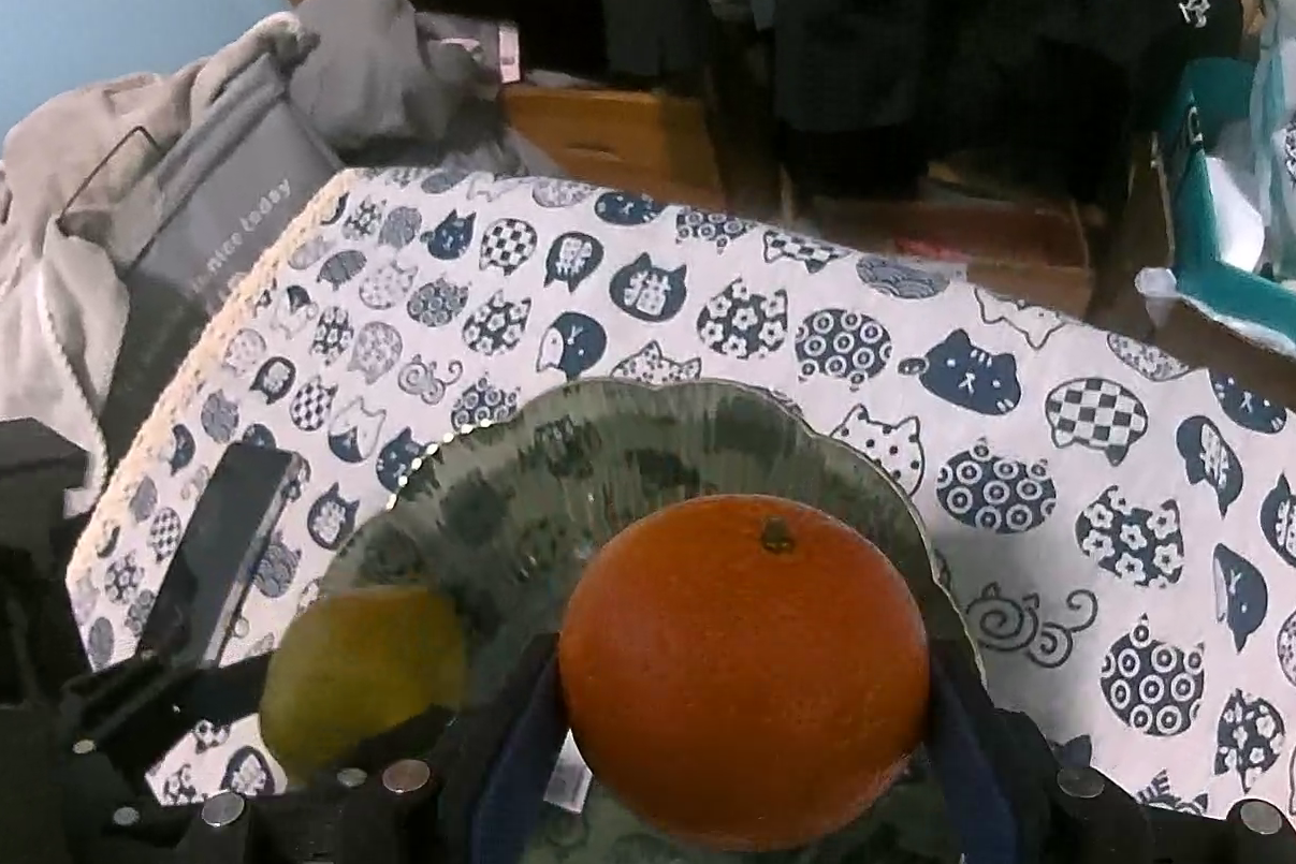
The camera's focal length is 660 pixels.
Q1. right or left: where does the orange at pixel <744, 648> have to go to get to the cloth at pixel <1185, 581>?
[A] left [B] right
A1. B

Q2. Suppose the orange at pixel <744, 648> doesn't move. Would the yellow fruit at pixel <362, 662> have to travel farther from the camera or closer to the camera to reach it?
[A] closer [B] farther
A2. A

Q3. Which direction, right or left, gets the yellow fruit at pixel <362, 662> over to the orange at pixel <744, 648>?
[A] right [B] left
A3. A

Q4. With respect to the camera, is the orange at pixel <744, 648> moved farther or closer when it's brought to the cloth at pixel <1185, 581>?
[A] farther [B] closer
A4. A

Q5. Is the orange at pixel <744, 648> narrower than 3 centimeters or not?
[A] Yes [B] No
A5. B

